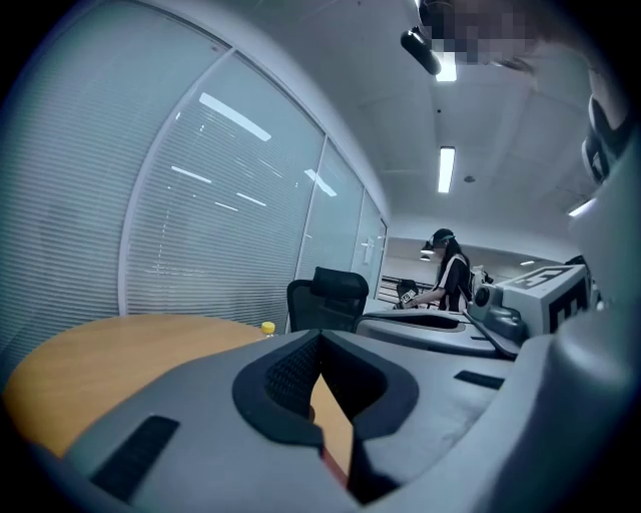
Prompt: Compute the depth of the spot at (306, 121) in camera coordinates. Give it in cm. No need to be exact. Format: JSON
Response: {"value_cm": 110}

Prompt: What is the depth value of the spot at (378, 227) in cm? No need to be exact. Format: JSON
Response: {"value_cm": 307}

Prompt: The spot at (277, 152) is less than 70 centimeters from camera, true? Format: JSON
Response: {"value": false}

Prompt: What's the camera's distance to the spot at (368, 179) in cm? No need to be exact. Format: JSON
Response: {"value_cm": 231}

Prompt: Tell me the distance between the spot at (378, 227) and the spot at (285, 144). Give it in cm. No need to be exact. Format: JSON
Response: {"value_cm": 258}

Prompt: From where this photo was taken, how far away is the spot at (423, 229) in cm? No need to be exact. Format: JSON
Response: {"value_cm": 335}

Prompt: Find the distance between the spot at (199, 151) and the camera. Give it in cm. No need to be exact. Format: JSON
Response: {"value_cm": 56}

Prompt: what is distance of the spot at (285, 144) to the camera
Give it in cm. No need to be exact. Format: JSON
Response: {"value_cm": 98}

